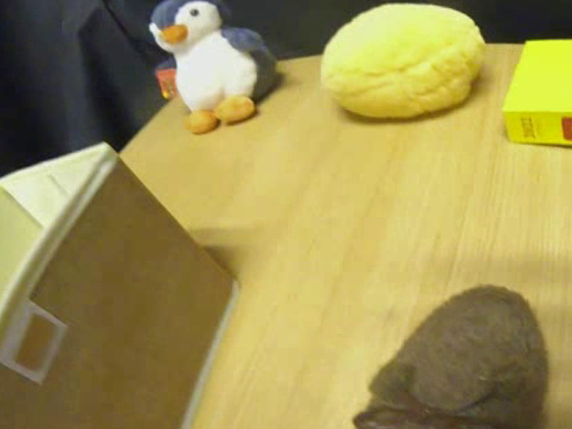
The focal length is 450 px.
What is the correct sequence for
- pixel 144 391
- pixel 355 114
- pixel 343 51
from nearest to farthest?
pixel 144 391 → pixel 343 51 → pixel 355 114

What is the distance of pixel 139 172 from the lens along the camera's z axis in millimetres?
629

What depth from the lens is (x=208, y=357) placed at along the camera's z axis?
12.85 inches

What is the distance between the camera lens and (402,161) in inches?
15.69

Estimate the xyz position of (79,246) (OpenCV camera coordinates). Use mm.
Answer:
(-118, 15, 235)

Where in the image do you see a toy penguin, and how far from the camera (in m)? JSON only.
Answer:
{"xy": [212, 63], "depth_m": 0.548}

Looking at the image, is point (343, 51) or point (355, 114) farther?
point (355, 114)

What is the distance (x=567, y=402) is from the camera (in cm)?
19.2

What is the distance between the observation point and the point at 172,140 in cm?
65.4

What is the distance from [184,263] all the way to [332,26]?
1.906ft

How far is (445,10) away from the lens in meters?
0.391

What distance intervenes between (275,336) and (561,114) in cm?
30.2

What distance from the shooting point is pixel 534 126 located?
328 mm

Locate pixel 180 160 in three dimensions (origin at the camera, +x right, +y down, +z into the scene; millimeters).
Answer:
(-144, -86, 594)

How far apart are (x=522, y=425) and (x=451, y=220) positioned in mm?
201

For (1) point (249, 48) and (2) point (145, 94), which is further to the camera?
(2) point (145, 94)

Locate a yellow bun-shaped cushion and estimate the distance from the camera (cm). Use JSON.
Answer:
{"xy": [402, 60], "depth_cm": 38.0}

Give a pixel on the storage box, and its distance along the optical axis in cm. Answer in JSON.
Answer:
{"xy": [59, 354], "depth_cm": 21.2}

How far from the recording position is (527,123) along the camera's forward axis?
331 mm

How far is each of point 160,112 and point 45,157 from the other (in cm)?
38.1
